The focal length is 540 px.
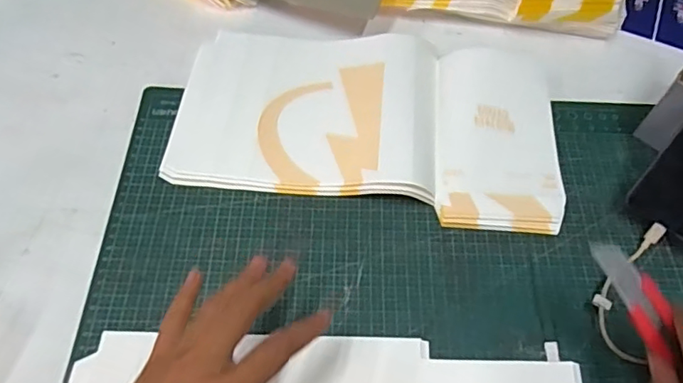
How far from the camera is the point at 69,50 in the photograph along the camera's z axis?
1.829 feet

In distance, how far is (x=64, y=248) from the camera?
45.3cm

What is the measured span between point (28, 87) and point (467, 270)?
1.448 ft

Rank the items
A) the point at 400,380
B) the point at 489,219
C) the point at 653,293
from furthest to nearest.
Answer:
the point at 489,219 → the point at 400,380 → the point at 653,293

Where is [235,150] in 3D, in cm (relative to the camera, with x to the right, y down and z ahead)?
(-9.5, -3.7, 49.5)

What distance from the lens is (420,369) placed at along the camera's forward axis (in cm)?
40.3

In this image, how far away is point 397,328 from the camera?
42.2cm

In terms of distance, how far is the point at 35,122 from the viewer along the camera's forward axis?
1.674 feet

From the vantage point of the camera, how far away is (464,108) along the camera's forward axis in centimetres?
51.5

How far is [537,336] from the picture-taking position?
16.58 inches

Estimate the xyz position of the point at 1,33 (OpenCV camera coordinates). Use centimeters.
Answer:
(-34.5, -16.2, 57.0)

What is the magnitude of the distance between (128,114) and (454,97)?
311 millimetres

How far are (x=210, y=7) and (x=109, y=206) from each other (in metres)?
0.248

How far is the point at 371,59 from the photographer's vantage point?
0.546 metres

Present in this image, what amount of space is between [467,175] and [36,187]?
0.369 meters

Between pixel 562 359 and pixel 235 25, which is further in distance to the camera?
pixel 235 25

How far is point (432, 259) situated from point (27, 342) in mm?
314

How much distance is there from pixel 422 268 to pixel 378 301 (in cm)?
4.6

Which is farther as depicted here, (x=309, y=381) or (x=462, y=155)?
(x=462, y=155)

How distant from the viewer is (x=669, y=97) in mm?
465

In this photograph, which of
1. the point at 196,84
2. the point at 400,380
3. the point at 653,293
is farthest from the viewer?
the point at 196,84

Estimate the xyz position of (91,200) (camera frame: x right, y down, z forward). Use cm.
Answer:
(-21.0, 0.7, 47.4)

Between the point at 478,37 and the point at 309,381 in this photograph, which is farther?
the point at 478,37
